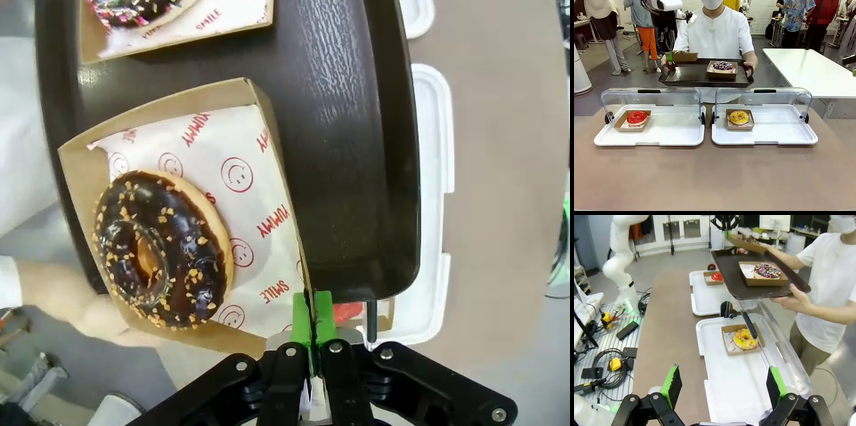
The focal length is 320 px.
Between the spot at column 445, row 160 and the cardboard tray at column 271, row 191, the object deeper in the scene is the spot at column 445, row 160.
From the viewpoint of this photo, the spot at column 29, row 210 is 48.2 cm away.
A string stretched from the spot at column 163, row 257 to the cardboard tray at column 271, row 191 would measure 5.9 cm.
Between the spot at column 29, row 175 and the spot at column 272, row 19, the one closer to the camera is the spot at column 272, row 19.
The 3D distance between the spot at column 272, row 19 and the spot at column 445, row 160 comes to 31.4 cm.
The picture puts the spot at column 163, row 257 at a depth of 14.3 cm.
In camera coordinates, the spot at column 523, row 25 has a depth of 32.2 cm.
